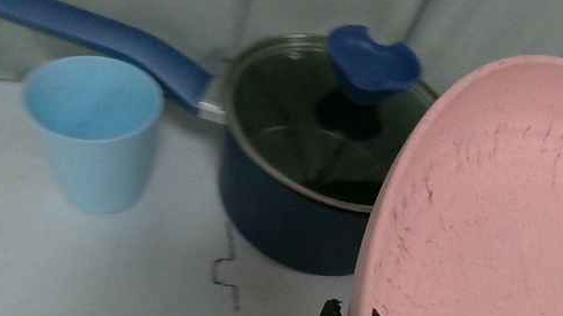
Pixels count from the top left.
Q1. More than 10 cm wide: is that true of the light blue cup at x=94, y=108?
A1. Nope

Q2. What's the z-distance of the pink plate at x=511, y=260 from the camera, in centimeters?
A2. Around 14.8 cm

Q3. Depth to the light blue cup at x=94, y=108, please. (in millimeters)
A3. Around 309 mm

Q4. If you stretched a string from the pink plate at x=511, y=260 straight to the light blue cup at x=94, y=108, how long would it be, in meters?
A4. Around 0.275 m

